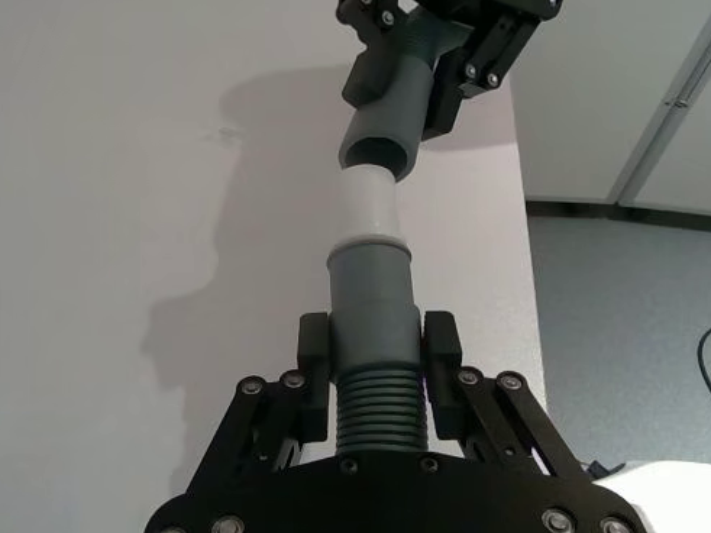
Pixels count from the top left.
Q1. What depth would a depth sensor at the camera report for the spot at pixel (96,445)?
A1. 25.4 centimetres

Q2. Could you estimate how far the spot at pixel (106,414) is from the camera?
A2. 26.5 centimetres

Q3. Is the spot at pixel (93,39) or the spot at pixel (665,322) the nearer one?
A3. the spot at pixel (93,39)

Q4. Who's closer to the camera, the spot at pixel (532,500) or the spot at pixel (642,420)?
A4. the spot at pixel (532,500)

Q5. How far is the spot at pixel (494,501) from me, looking through this camera?
A5. 11.5 centimetres

Q6. how far apart the spot at pixel (642,420) and the spot at pixel (665,322)
A6. 30.0 centimetres

